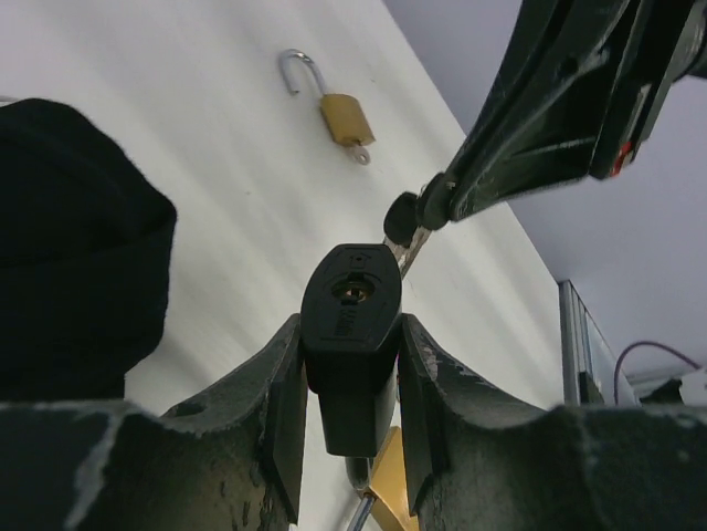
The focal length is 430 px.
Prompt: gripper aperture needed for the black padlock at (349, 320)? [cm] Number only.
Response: 2.4

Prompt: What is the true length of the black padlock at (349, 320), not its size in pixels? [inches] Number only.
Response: 2.6

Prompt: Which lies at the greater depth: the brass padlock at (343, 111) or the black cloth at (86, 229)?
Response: brass padlock

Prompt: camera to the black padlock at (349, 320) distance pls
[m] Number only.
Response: 0.117

